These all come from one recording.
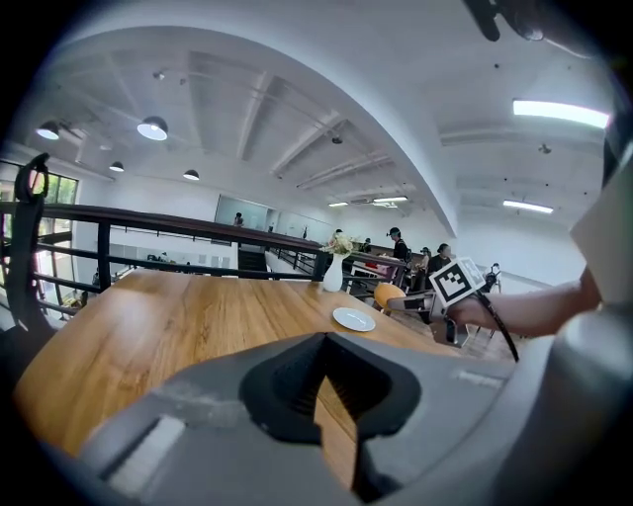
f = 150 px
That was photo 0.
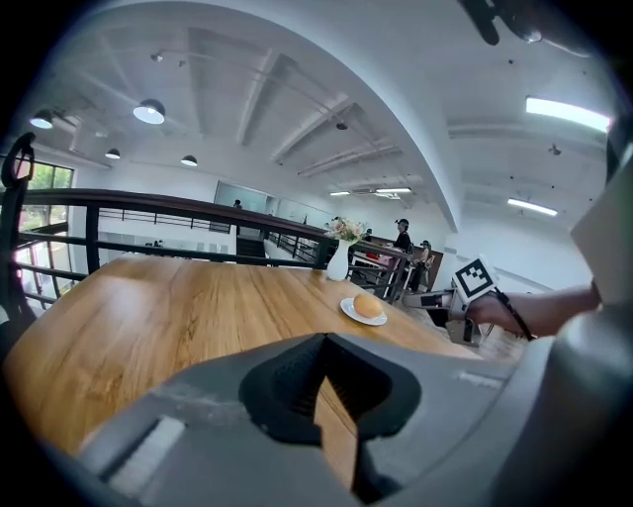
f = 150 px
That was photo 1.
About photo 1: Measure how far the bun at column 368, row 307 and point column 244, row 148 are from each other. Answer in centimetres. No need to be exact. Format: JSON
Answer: {"answer_cm": 640}
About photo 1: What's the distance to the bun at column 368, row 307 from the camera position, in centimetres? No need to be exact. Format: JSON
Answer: {"answer_cm": 41}
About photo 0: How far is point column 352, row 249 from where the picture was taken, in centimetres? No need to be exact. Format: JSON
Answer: {"answer_cm": 73}
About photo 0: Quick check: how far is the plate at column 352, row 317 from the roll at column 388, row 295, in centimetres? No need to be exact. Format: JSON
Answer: {"answer_cm": 21}
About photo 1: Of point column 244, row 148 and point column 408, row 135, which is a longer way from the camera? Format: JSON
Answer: {"answer": "point column 244, row 148"}
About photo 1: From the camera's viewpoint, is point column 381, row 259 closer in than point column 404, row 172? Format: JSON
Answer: {"answer": true}
